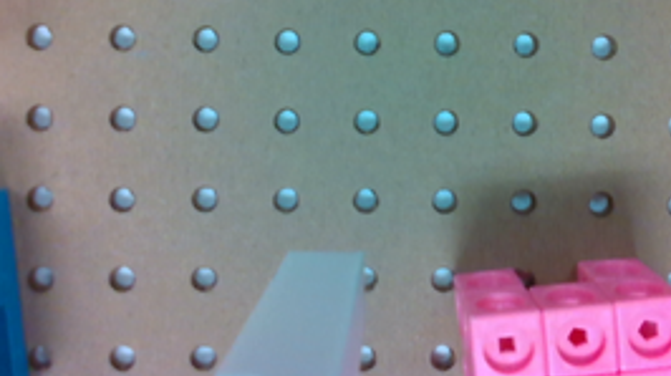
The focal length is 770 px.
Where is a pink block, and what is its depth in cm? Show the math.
Pixel: (576, 309)
Edge pixels: (546, 334), (613, 326)
Apparent span = √((613 − 546)² + (334 − 326)²) = 67 px
Physical span ≈ 1.8 cm
Distance = focal length × physical span ÷ apparent span = 770 × 1.8 ÷ 67 = 20.7 cm
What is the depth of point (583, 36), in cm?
24.0
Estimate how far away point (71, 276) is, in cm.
23.6
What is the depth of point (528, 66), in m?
0.239
